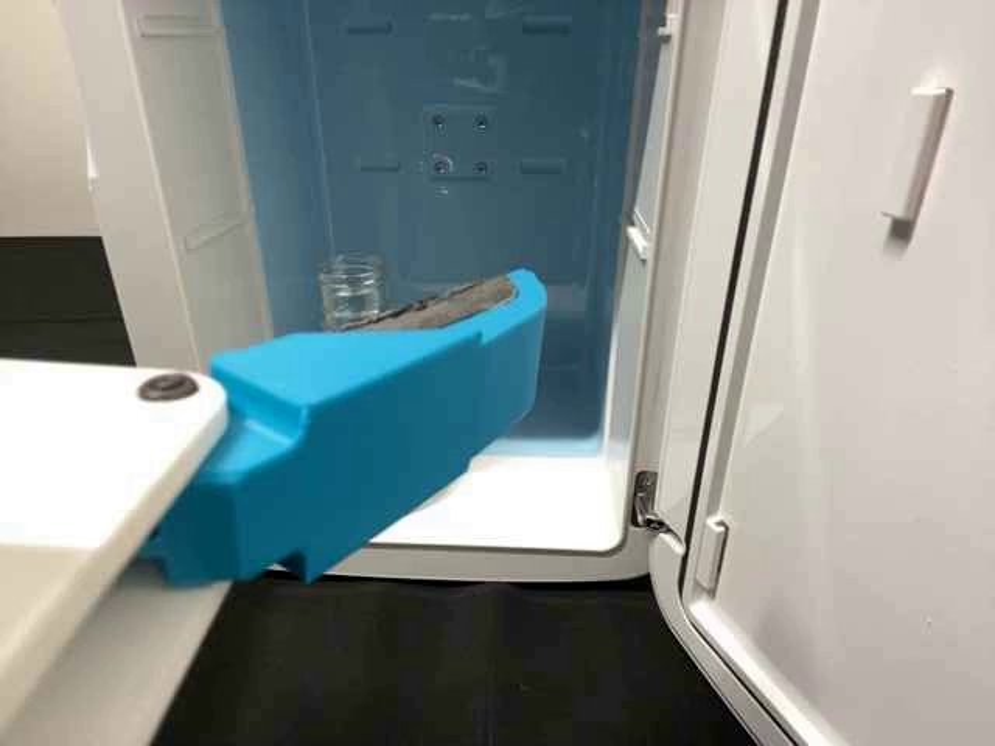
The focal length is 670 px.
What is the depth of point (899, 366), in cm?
20.4
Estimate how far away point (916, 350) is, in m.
0.198
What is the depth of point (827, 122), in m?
0.214
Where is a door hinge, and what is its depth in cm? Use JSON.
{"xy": [647, 519], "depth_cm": 33.7}
